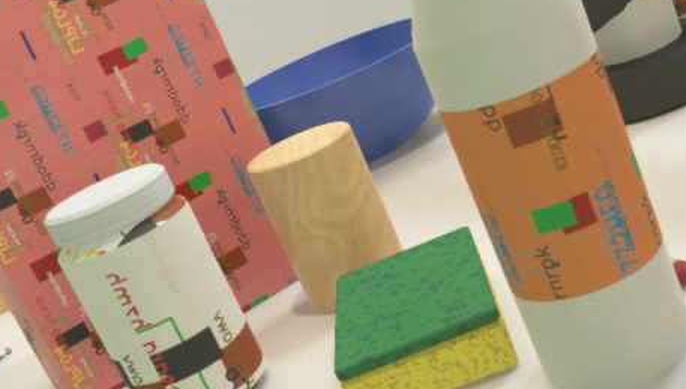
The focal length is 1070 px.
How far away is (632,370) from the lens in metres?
0.38

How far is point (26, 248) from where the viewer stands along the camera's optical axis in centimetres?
56.5

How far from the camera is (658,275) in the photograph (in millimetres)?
374

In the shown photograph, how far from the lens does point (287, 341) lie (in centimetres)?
55.6

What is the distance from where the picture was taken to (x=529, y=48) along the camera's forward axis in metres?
0.34

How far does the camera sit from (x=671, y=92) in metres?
0.64

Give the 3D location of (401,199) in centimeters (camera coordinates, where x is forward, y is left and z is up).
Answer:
(70.7, -3.9, -0.3)

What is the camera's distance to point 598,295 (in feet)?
1.20

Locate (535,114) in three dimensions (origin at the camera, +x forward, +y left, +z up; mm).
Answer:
(349, -63, 26)

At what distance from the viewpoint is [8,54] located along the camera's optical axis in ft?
1.83

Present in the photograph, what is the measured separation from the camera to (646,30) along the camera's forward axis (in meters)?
0.65
